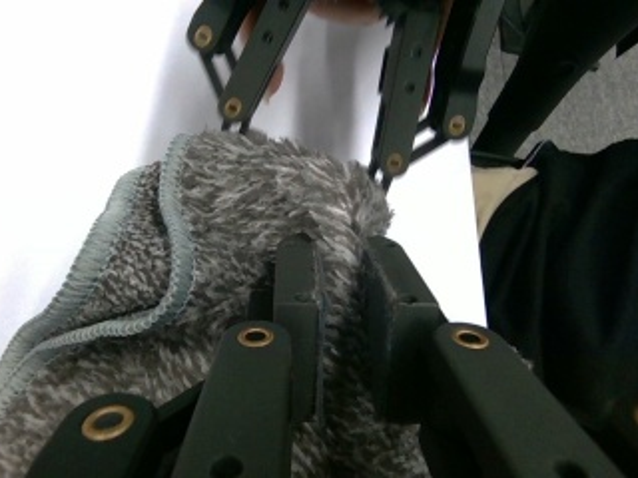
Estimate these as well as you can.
What's the depth to the surface at [30, 72]? Report lengths in mm. Answer: 188
how far away is the surface at [244, 154] from the camera in this shot
Report lengths in mm. Answer: 97
Which is at less depth: the surface at [405, 238] or the surface at [278, 236]? Answer: surface at [278, 236]
